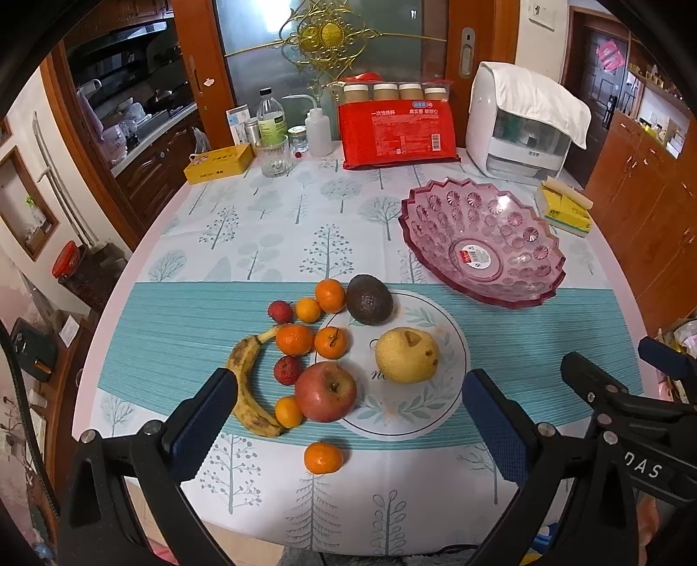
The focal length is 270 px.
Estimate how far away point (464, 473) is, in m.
0.23
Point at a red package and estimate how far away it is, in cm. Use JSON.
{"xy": [381, 132], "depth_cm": 50.3}
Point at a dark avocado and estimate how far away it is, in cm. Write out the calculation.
Position in the image: (369, 299)
Endpoints: (347, 290), (391, 312)
Apparent span = sqrt((391 - 347)^2 + (312 - 290)^2) = 49 px
Physical span ≈ 6.1 cm
Depth = focal length * physical span / apparent span = 270 * 6.1 / 49 = 33.6 cm
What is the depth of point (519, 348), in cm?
31.5
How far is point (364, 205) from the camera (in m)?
0.49
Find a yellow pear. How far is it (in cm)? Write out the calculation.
Position in the image: (407, 354)
Endpoints: (375, 355), (439, 355)
Apparent span = 439 - 375 = 64 px
Physical span ≈ 6.9 cm
Depth = focal length * physical span / apparent span = 270 * 6.9 / 64 = 29.1 cm
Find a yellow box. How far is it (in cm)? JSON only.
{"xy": [226, 162], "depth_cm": 57.6}
